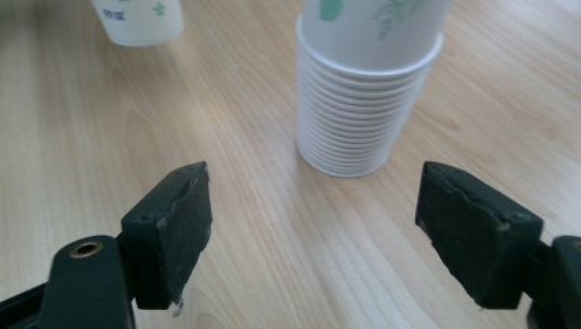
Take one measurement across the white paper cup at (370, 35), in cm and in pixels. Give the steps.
Actual span ≈ 5.8 cm
Opposite edges: (304, 35), (436, 35)
Span in pixels = 436 - 304 = 132 px
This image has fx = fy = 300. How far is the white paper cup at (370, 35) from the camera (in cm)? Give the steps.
Distance from the camera = focal length × actual span / span in pixels = 300 × 5.8 / 132 = 13.2 cm
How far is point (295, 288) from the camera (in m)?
0.175
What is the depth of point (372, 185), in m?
0.209
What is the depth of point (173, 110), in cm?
24.9
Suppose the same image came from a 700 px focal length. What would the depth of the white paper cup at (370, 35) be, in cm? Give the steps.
Distance from the camera = focal length × actual span / span in pixels = 700 × 5.8 / 132 = 30.8 cm
